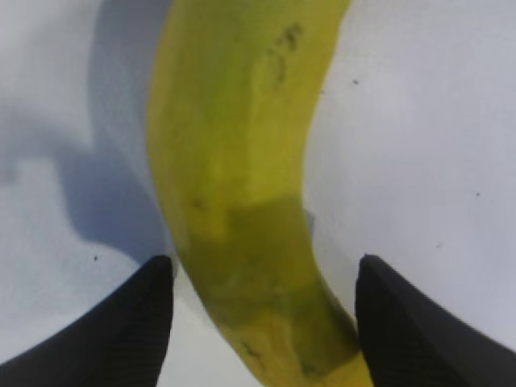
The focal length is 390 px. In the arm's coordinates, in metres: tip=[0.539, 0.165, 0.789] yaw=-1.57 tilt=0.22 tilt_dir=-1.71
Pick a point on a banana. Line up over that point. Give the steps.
Banana: pixel (242, 185)
Going straight down, the gripper lands at: (266, 284)
Error right in the image ≈ -0.011 m
Error up in the image ≈ 0.044 m
Image right, in the arm's axes = (cos(yaw), sin(yaw)) = (cos(-1.57), sin(-1.57)) = (0.001, -1.000)
Image up, in the arm's axes = (-sin(yaw), cos(yaw)) = (1.000, 0.001)
Move = error right × image right + error up × image up = -0.011 × (0.001, -1.000) + 0.044 × (1.000, 0.001) = (0.044, 0.011) m
Target = tip + move = (0.539, 0.165) + (0.044, 0.011) = (0.583, 0.176) m
Distance to move = √(0.044² + 0.011²) = 0.045 m
Lined up before moving (within 0.02 m)? 0.045 ≥ 0.02, so no
